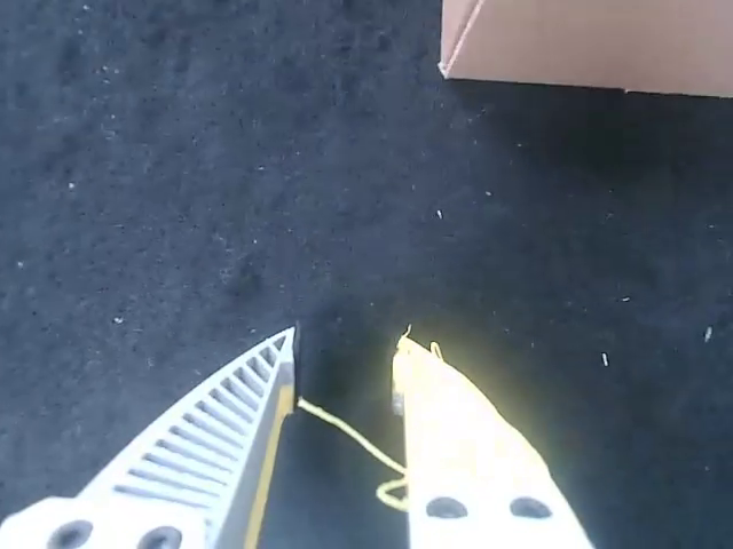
In the depth comparison of the spot at (528, 25) and the spot at (46, 436), the closer one is the spot at (528, 25).
Taking depth into account, the spot at (640, 410) and the spot at (528, 25) are 99 mm apart.
Seen from the camera, the spot at (221, 392) lies at a depth of 101 mm.
The distance separating the spot at (439, 62) and the spot at (221, 392) is roughly 103 mm.
Measured point to point, the spot at (46, 436) and the spot at (73, 120) are 82 mm apart.
The distance between the lens and the spot at (581, 130) is 142 mm.
